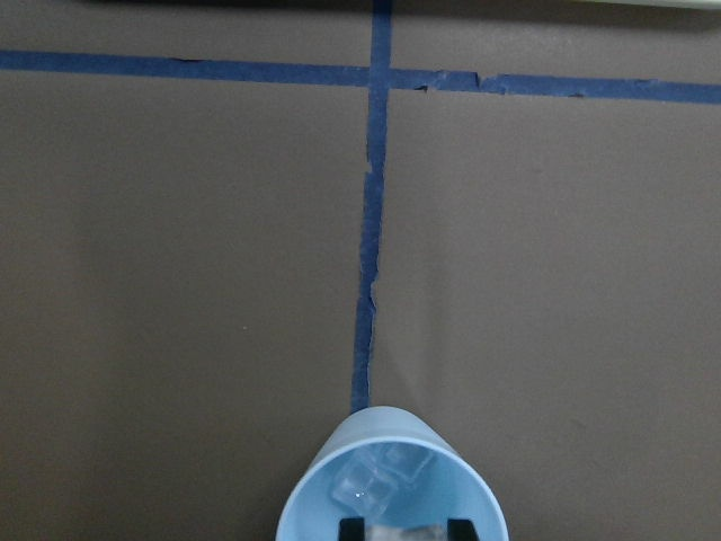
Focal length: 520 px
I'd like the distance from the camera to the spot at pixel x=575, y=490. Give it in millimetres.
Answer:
253
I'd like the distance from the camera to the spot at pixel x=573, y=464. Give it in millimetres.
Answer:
253
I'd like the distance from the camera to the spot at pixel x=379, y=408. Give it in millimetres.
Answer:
248
